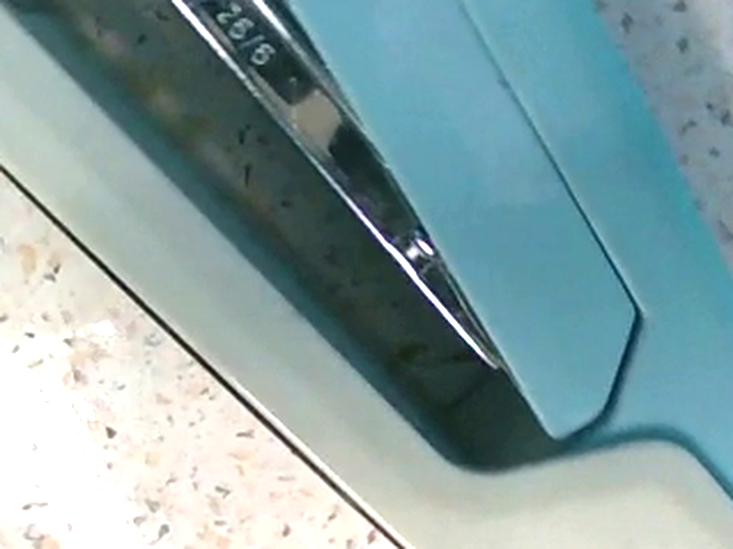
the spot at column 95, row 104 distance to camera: 8.9 cm.
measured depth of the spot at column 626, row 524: 10.9 cm.
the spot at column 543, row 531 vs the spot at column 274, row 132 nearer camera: The spot at column 543, row 531.
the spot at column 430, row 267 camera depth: 11.8 cm.
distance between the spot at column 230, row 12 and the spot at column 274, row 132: 3.1 cm.
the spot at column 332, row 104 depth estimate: 10.5 cm.
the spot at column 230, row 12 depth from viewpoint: 10.1 cm.
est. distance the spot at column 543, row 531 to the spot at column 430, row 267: 3.6 cm.
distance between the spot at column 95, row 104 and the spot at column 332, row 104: 2.8 cm.
